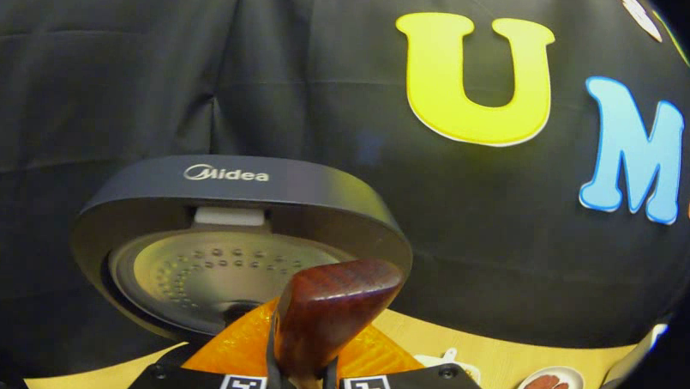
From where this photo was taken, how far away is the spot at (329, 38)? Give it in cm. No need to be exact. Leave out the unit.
59

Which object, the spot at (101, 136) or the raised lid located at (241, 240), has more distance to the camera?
spot at (101, 136)

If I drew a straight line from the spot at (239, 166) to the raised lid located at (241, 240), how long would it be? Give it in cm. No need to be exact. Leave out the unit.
5

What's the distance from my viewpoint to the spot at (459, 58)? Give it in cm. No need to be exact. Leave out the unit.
47

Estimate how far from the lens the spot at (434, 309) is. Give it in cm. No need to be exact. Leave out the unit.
58

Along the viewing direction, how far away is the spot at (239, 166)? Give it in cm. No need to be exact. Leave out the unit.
11

